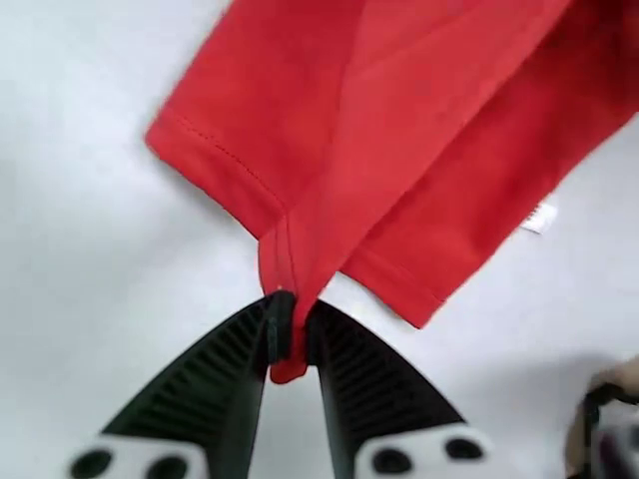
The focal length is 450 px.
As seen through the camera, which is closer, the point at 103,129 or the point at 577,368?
the point at 103,129

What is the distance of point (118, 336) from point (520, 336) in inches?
8.38

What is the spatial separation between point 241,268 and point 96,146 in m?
0.09

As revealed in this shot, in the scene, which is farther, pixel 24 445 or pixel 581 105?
pixel 24 445

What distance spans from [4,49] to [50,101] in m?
0.03

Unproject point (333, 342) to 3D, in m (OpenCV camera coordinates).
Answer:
(0.004, 0.025, 0.112)

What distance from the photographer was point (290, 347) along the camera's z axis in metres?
0.13

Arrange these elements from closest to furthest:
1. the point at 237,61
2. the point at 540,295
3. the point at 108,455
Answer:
the point at 108,455, the point at 237,61, the point at 540,295

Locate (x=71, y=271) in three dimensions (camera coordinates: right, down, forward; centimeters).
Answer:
(-12.3, 1.5, 22.5)

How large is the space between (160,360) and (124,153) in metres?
0.11

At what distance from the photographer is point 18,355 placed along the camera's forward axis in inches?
9.59

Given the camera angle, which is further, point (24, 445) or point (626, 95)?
point (24, 445)

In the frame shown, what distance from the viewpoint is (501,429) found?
0.868ft

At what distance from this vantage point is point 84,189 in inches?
8.23

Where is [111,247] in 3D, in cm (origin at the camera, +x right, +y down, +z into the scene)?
(-10.1, 0.3, 22.0)

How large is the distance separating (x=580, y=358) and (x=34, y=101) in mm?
296

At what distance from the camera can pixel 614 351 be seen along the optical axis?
243 mm

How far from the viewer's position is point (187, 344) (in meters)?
0.24

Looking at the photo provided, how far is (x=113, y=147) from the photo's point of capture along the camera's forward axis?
0.662 ft

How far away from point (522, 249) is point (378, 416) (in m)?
0.16

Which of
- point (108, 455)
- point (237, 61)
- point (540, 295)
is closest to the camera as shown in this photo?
point (108, 455)

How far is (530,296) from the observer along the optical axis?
0.23 meters

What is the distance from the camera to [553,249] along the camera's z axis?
0.22 m
